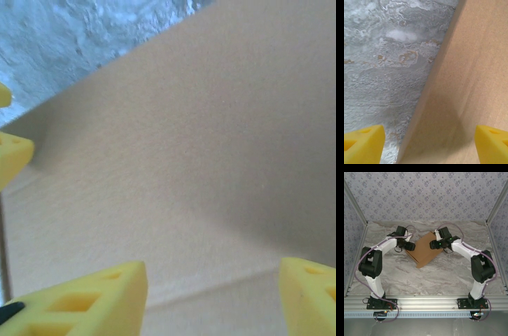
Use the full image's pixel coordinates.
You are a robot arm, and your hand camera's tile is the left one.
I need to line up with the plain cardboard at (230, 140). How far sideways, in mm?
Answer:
10 mm to the right, more or less.
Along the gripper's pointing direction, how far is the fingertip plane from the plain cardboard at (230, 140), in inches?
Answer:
It's 2.9 in.
